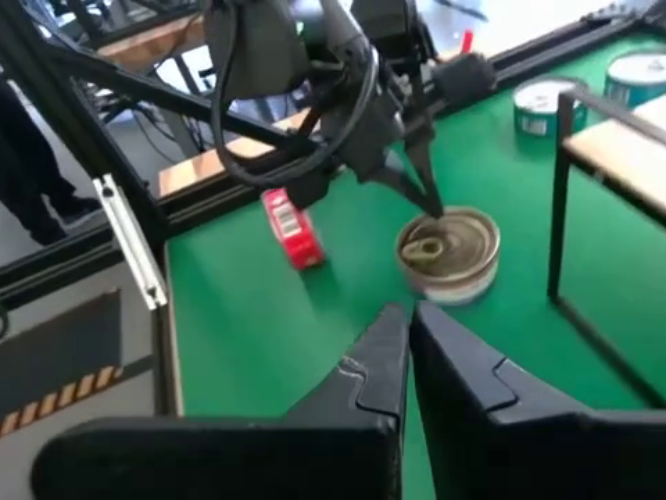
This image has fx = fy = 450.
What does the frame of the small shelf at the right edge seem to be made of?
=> It seems to be made of dark metal.
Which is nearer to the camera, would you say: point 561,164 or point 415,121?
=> Point 561,164
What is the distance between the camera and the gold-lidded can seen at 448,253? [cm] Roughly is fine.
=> 39 centimeters
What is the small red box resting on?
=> the green table surface
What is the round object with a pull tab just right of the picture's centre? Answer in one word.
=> can
